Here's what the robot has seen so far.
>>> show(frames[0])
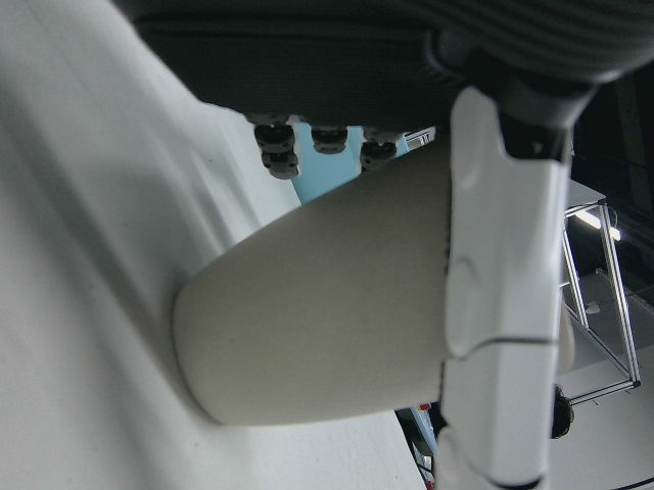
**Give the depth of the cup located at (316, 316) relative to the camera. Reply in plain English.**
Looking through the camera, the cup located at (316, 316) is about 117 mm away.

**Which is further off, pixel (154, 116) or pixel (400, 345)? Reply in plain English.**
Between pixel (400, 345) and pixel (154, 116), the one that lies farther from the camera is pixel (154, 116).

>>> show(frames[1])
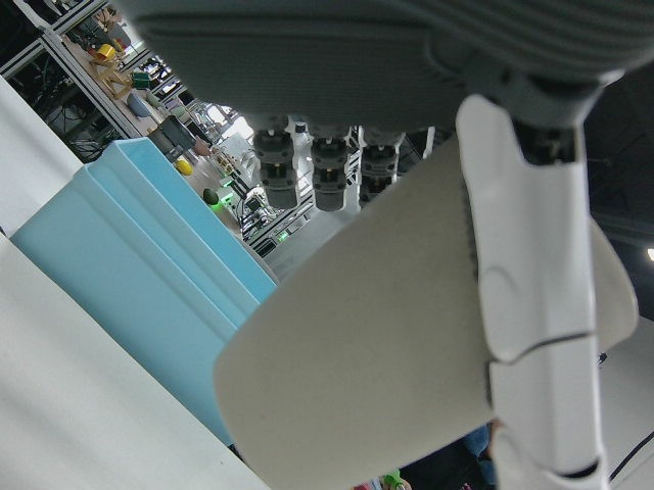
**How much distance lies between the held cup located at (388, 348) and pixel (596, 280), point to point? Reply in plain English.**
The direct distance between the held cup located at (388, 348) and pixel (596, 280) works out to 47 mm.

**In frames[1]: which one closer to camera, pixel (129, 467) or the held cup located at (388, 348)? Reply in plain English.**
From the camera's viewpoint, the closer of pixel (129, 467) and the held cup located at (388, 348) is the held cup located at (388, 348).

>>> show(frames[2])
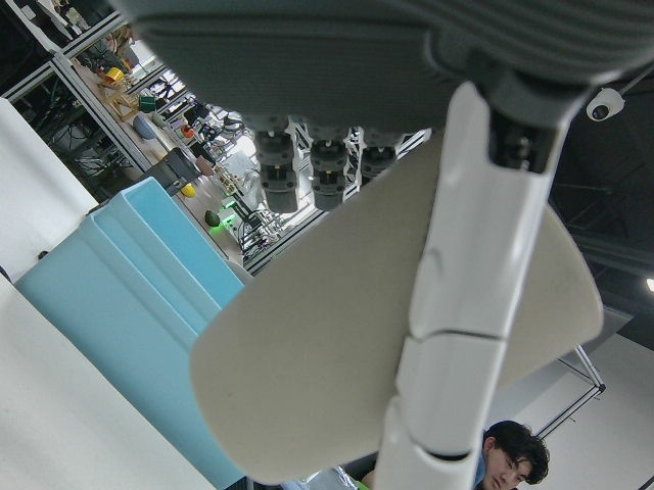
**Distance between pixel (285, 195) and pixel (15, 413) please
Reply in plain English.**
A string stretched from pixel (285, 195) to pixel (15, 413) would measure 260 mm.

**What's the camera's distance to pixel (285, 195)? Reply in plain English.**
From the lens, pixel (285, 195) is about 203 mm away.

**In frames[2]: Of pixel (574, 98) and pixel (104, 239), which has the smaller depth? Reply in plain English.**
In the comparison between pixel (574, 98) and pixel (104, 239), the closer to the camera is pixel (574, 98).

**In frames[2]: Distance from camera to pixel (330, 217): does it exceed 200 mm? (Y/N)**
N

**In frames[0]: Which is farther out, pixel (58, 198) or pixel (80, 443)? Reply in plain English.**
Depth comparison of pixel (58, 198) and pixel (80, 443): the farther is pixel (58, 198).

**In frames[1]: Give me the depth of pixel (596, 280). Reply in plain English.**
Seen from the camera, pixel (596, 280) lies at a depth of 101 mm.

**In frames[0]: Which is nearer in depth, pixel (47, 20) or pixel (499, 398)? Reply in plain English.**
Between pixel (47, 20) and pixel (499, 398), the one closer to the camera is pixel (499, 398).

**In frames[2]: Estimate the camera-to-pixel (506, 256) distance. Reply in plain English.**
From where the picture was taken, pixel (506, 256) is about 77 mm away.

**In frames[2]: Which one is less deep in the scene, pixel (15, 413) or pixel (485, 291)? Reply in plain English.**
Checking pixel (15, 413) against pixel (485, 291), the one with less depth is pixel (485, 291).

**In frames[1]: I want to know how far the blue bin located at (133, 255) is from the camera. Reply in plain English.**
The camera is separated from the blue bin located at (133, 255) by 432 mm.

